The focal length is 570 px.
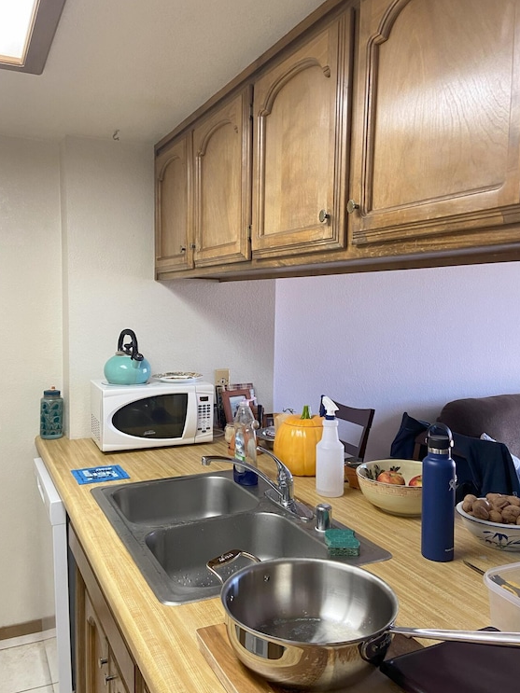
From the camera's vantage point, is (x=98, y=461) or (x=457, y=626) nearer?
(x=457, y=626)

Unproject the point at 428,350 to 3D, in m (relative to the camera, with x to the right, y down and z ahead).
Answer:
(1.06, 0.02, 3.62)

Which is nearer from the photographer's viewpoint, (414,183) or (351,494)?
(414,183)

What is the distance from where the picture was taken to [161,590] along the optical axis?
1181 mm

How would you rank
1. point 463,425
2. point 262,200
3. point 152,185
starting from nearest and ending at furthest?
point 262,200
point 152,185
point 463,425

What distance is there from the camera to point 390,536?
57.6 inches

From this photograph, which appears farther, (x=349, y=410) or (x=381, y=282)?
(x=381, y=282)

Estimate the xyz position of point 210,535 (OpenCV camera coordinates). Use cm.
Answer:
(-14, 53, 161)

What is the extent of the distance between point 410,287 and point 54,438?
2231mm

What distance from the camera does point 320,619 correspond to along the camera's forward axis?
1.08 metres

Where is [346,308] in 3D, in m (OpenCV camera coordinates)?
(0.50, -0.22, 3.32)

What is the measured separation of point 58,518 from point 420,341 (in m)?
2.49

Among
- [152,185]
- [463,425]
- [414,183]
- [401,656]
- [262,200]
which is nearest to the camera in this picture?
[401,656]

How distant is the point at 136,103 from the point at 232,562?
153 centimetres

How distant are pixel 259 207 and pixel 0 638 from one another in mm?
2212

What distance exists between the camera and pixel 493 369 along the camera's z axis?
3.93m

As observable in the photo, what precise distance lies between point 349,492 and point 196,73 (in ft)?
4.50

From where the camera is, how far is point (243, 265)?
179 cm

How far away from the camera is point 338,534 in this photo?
4.50ft

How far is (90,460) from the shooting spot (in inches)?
84.4

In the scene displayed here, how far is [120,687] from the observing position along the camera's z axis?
1288 millimetres

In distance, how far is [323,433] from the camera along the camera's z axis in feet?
5.86

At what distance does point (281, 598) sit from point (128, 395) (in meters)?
1.28
